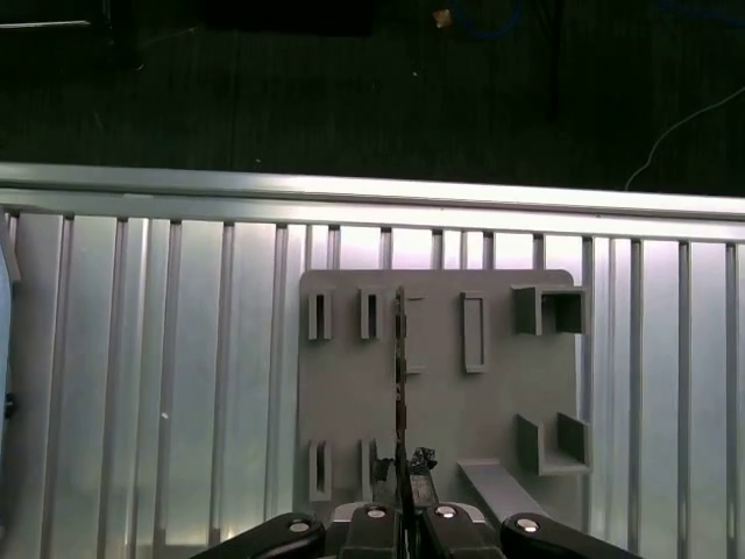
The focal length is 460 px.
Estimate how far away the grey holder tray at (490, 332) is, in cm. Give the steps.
Actual size ≈ 20.6 cm
Opposite edges: (299, 391), (575, 397)
Size in the image = sqrt((575 - 299)^2 + (397 - 391)^2) = 276 px
Depth = focal length * actual size / size in the image = 460 * 20.6 / 276 = 34.3 cm
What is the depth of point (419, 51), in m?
1.180
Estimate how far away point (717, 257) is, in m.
0.365
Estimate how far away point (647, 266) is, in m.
0.361
